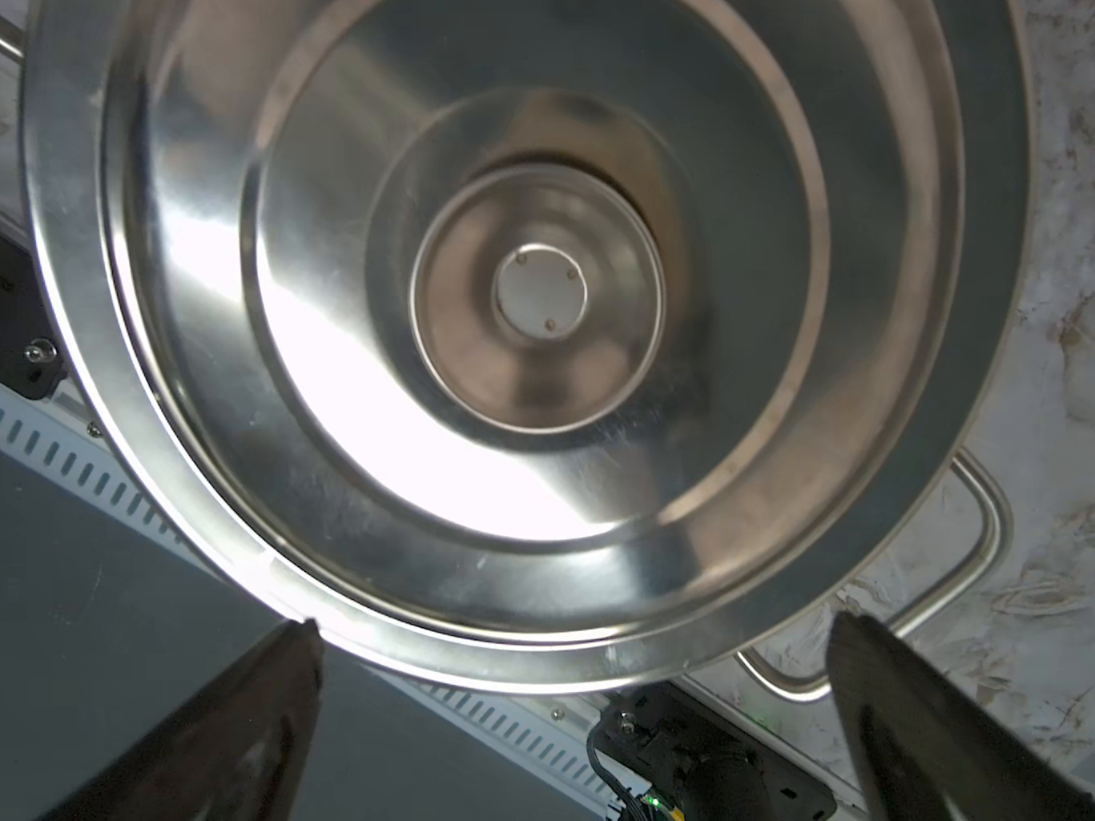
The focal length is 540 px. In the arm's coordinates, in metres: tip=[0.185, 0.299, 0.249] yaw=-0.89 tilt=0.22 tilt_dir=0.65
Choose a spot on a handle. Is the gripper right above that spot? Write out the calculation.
Handle: pixel (994, 502)
Spot straight below the gripper: (580, 328)
Error right in the picture ~ 0.126 m
Error up in the picture ~ -0.011 m
Picture right, in the arm's axes = (cos(yaw), sin(yaw)) = (cos(-0.89), sin(-0.89)) = (0.629, -0.777)
Picture up, in the arm's axes = (-sin(yaw), cos(yaw)) = (0.777, 0.629)
Move = error right * picture right + error up * picture up = 0.126 * (0.629, -0.777) + (-0.011) * (0.777, 0.629) = (0.071, -0.105) m
Target = tip + move = (0.185, 0.299) + (0.071, -0.105) = (0.256, 0.194) m
Length of the move = sqrt(0.071**2 + (-0.105)**2) = 0.127 m
Lined up (within 0.02 m)? 0.127 >= 0.02, so no
